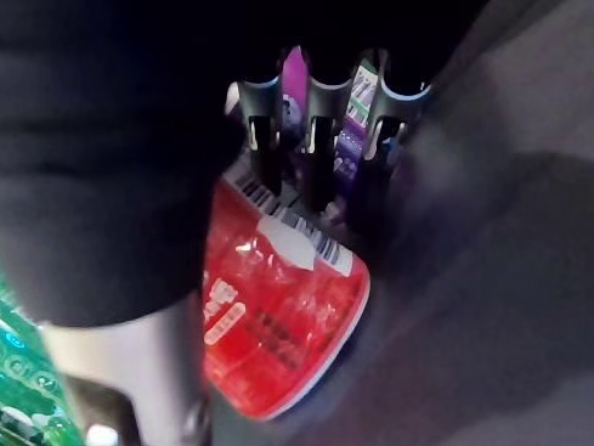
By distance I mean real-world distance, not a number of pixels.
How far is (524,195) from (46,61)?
12.8cm

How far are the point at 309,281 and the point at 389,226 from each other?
2.37 inches

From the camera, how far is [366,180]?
0.478 ft

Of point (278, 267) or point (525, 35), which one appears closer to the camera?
point (278, 267)

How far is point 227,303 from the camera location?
13.3cm

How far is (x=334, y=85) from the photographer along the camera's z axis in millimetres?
123

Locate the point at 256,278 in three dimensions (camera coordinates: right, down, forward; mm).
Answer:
(-15, 20, 133)

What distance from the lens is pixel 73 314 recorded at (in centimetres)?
6.1

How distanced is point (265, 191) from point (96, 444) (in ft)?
0.312

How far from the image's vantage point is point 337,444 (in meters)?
0.115

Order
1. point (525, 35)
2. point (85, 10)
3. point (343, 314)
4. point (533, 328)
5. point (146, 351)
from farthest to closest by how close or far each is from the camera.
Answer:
point (525, 35) → point (343, 314) → point (533, 328) → point (146, 351) → point (85, 10)

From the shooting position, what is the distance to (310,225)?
0.470 ft

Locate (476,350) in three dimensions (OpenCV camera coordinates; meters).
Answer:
(0.047, 0.033, 0.098)

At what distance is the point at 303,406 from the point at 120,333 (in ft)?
0.311

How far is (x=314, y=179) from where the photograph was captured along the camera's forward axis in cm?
15.5

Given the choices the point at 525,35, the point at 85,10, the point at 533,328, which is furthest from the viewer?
the point at 525,35

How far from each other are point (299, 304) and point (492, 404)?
0.214ft

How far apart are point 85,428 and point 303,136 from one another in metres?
0.142

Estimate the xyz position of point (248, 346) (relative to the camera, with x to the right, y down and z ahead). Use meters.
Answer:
(-0.018, 0.046, 0.134)

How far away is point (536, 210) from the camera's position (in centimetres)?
11.1

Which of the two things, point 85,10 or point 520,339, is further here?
point 520,339

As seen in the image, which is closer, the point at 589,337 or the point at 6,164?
the point at 6,164

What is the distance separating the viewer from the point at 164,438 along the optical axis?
7.5cm
